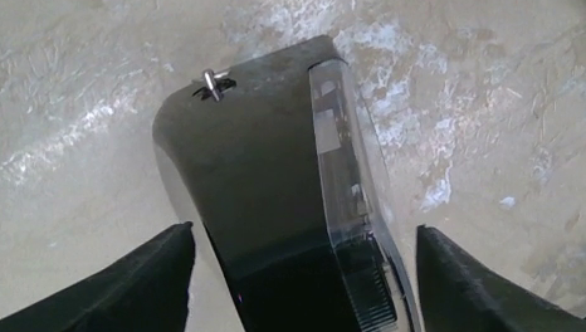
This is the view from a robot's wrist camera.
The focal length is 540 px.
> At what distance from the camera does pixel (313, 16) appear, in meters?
0.297 meters
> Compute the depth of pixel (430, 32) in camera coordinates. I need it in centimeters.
30.3 centimeters
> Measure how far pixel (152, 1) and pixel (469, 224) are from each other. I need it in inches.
9.0 inches
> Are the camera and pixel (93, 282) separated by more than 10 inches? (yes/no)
No
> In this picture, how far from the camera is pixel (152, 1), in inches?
11.3 inches
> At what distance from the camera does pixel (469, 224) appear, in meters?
0.336 meters
